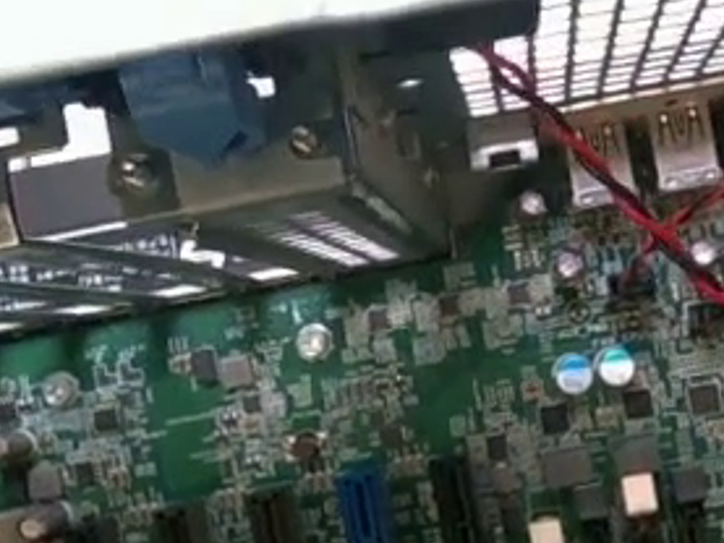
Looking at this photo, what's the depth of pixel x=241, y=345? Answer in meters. It's about 0.24 m away.
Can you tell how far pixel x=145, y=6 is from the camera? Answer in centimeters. I'd say 8 cm.
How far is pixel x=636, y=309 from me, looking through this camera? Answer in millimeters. About 224 mm from the camera.
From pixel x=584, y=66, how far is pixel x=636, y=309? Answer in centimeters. The distance is about 7 cm.
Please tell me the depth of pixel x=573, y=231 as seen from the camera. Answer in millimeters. 227 mm.
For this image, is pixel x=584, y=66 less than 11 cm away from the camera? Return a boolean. false
